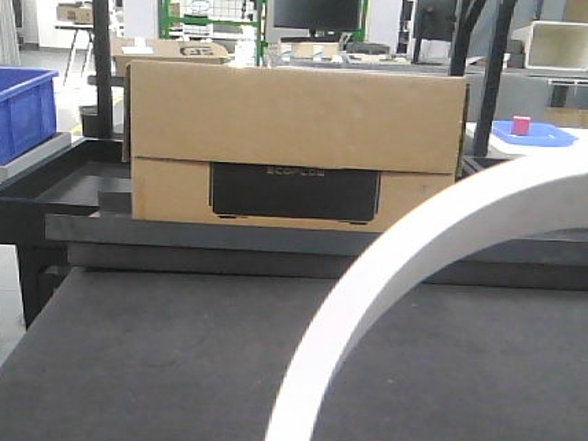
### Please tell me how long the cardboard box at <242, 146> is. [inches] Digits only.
17.7

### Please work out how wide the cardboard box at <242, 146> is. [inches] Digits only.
8.3

